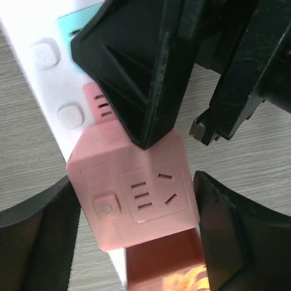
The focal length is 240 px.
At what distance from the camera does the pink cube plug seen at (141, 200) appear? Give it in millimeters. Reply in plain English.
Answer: Approximately 119 millimeters.
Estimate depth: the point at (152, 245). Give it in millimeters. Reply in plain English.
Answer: That's 154 millimeters.
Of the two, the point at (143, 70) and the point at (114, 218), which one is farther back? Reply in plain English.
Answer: The point at (114, 218) is more distant.
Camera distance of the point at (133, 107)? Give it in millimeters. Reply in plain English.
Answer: Roughly 113 millimeters from the viewpoint.
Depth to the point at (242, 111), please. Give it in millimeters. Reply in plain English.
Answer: That's 83 millimeters.
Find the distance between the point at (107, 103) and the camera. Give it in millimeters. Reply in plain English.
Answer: That's 164 millimeters.
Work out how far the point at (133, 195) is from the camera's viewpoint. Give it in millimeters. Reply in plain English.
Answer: 118 millimeters, roughly.
